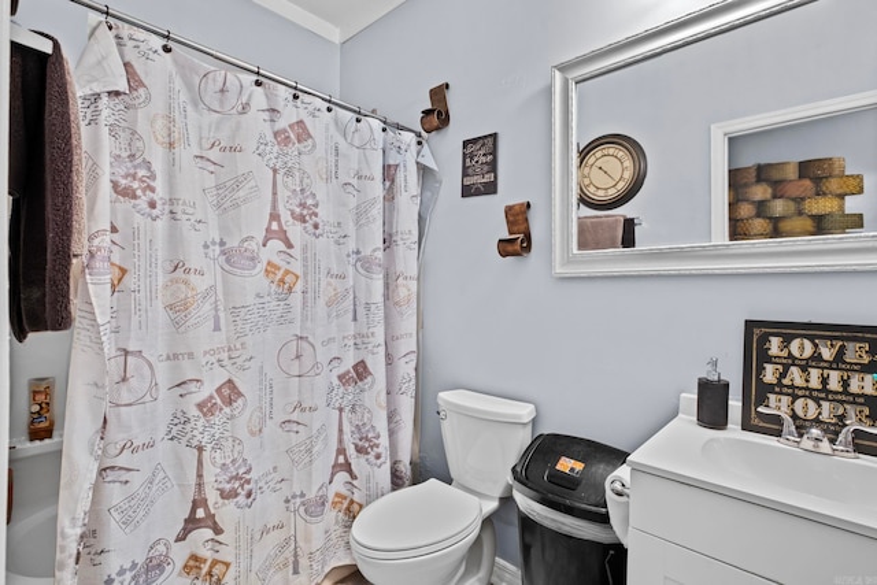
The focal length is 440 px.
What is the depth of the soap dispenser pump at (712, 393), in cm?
119.7
